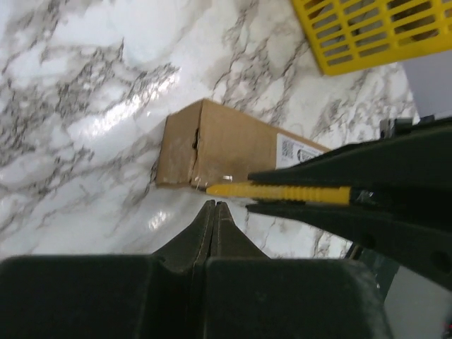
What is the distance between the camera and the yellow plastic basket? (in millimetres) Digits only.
376
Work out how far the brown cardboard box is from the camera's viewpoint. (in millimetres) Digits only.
214
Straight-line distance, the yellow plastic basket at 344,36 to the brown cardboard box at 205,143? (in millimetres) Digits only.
291
